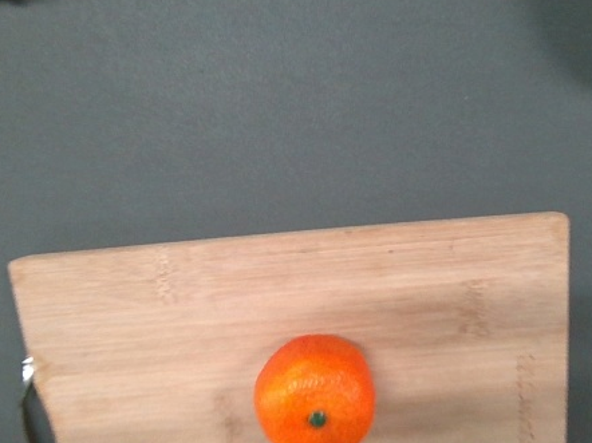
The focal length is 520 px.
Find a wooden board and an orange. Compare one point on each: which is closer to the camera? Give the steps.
Wooden board: at (150, 339), depth ≈ 31.8 cm
Orange: at (314, 399), depth ≈ 26.7 cm
Comparison: 26.7 < 31.8
Answer: orange
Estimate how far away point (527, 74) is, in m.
0.297
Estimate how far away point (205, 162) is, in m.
0.308
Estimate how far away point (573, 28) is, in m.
0.292
